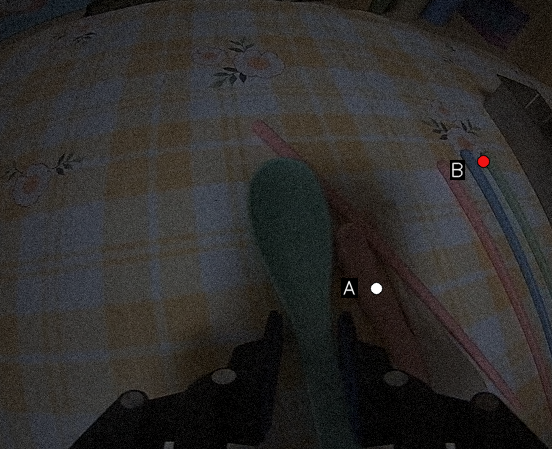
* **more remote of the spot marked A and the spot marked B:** spot marked B
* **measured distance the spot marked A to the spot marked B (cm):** 16.0
